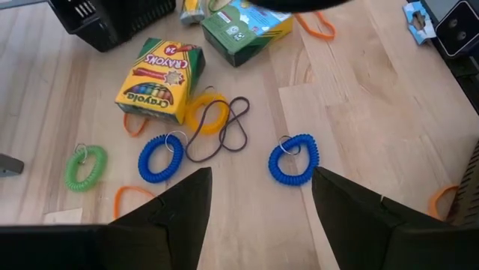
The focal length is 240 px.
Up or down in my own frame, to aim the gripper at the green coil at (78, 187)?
It's down in the gripper's frame.
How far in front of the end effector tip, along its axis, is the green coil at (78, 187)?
I'd say 0.131 meters.
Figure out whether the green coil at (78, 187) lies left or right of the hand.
The answer is left.
